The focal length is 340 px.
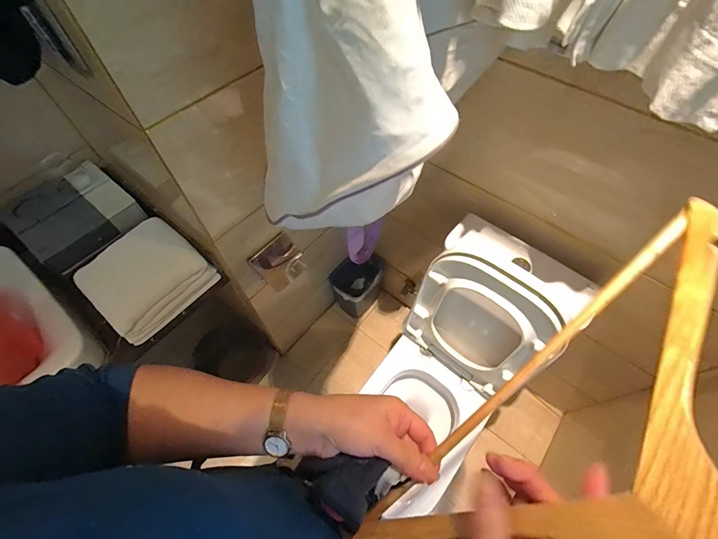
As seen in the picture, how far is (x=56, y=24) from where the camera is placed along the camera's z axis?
439mm

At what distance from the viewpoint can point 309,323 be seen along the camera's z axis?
1.542m

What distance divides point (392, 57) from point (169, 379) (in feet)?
1.159

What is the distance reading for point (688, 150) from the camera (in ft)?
2.388

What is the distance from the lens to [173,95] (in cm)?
56.2

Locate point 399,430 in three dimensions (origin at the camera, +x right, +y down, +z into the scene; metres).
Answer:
(0.040, 0.157, 0.333)

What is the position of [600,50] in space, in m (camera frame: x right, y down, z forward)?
(0.315, -0.287, 0.446)

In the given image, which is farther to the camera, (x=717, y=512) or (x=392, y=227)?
(x=392, y=227)

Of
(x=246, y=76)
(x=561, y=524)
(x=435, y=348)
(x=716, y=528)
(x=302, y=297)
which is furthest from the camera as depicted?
(x=302, y=297)

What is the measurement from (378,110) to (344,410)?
0.262 m

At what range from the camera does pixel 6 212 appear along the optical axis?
91.5 cm

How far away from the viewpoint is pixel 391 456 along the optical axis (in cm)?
30.6

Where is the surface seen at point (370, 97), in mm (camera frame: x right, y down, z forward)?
(9, -131, 261)

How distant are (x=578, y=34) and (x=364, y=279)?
1.256 metres

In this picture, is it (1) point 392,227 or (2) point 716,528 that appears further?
(1) point 392,227

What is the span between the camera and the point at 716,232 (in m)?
0.273

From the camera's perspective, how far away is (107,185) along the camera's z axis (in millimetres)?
935

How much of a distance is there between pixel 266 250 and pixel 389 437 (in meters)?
0.727

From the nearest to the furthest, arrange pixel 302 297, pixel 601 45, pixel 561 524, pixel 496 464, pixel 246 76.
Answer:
pixel 561 524 < pixel 496 464 < pixel 601 45 < pixel 246 76 < pixel 302 297

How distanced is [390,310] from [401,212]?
48.4 centimetres

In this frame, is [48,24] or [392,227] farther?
[392,227]

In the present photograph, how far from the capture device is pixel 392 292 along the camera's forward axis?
1515 mm

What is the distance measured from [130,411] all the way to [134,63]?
48.0cm
